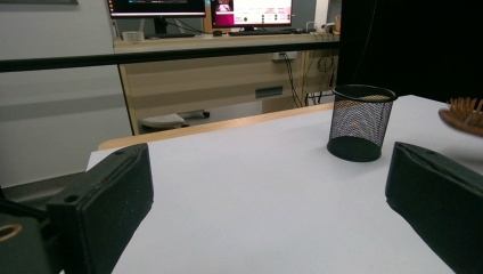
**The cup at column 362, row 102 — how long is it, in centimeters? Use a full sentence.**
The physical length of the cup at column 362, row 102 comes to roughly 13 cm.

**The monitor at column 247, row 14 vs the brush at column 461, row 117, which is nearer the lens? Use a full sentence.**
The nearer to the camera, of the monitor at column 247, row 14 and the brush at column 461, row 117, is the brush.

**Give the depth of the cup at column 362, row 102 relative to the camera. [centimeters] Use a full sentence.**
The cup at column 362, row 102 appears at a camera distance of 34 cm.

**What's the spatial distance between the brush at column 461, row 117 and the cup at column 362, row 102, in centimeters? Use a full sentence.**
A string stretched from the brush at column 461, row 117 to the cup at column 362, row 102 would measure 15 cm.

